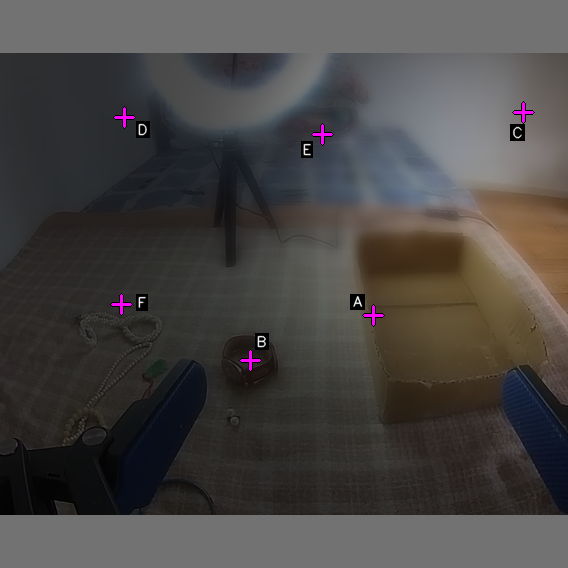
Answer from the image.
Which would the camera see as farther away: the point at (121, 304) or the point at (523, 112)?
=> point at (523, 112)
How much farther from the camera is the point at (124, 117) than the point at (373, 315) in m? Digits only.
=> 0.556
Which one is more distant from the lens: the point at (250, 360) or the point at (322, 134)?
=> point at (322, 134)
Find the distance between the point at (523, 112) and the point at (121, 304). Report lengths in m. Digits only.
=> 1.967
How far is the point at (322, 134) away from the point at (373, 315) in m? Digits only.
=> 0.964
